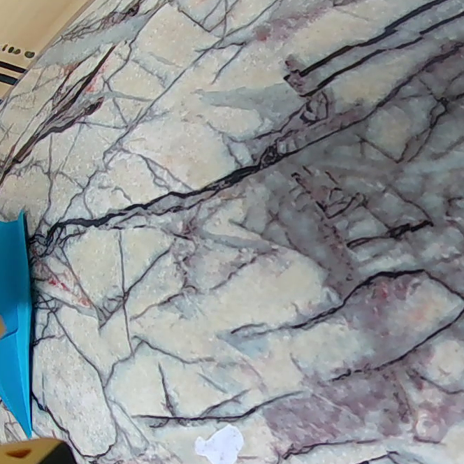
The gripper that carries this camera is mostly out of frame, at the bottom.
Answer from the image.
- how far sideways is the plane at pixel 1,299 from the tool tip
Answer in m. Number only. Use signs: + is left.
= 0.245
- remaining end effector advance to the plane at pixel 1,299? Answer in m. Number only.
= 0.219
